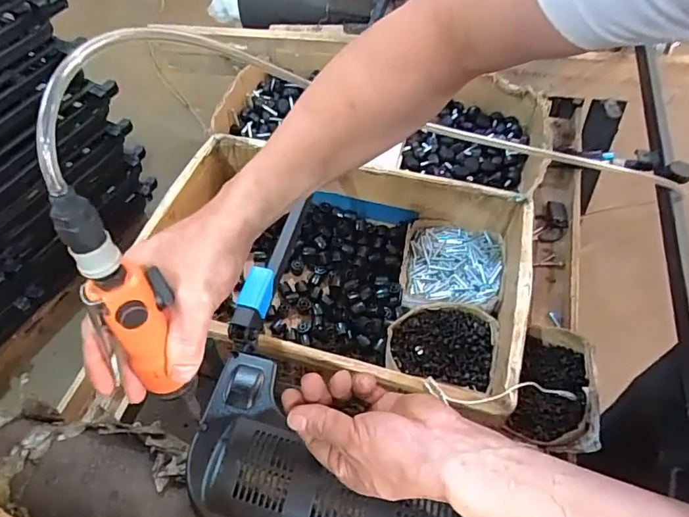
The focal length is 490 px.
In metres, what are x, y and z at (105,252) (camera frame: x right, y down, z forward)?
(-0.143, -0.004, 0.286)

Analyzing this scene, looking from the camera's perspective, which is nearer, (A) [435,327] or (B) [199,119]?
(A) [435,327]

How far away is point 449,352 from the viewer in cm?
70.5

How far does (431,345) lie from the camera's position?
0.710 metres

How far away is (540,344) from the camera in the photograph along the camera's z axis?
776 millimetres

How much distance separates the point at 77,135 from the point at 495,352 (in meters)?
1.313

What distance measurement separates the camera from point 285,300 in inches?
31.54

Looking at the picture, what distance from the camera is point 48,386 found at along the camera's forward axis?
4.954 ft

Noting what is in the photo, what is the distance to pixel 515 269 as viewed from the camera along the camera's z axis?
0.719 meters

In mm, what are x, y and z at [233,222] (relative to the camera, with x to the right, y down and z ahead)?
(-83, -27, 362)

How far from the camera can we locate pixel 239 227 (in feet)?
1.194

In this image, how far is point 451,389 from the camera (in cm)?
55.6

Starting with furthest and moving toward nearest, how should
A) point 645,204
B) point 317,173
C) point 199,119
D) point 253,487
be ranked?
point 199,119 > point 645,204 > point 253,487 > point 317,173

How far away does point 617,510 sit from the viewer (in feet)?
1.077

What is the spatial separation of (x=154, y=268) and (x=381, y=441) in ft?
0.688

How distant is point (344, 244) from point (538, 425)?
400mm

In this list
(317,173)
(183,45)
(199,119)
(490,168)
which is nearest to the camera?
(317,173)

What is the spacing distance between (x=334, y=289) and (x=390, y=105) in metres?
0.466

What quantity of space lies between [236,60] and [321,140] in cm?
80.9

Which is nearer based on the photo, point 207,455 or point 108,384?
point 108,384

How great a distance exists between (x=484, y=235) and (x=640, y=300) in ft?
3.180

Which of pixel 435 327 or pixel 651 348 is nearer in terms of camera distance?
pixel 435 327

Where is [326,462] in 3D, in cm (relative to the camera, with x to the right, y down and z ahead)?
(-1.6, 17.2, 41.5)
